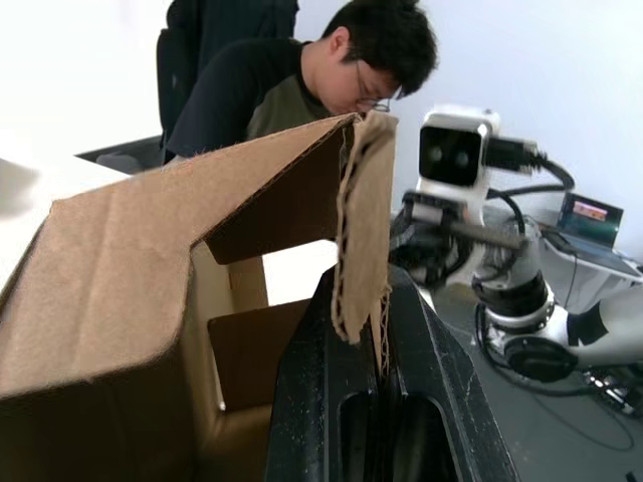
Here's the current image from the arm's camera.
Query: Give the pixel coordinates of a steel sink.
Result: not in the image
Query: How far away does the surface at (x=178, y=254) sit from the point where this was shot? Measure in millimeters.
Result: 64
Query: Point to a person.
Result: (x=332, y=70)
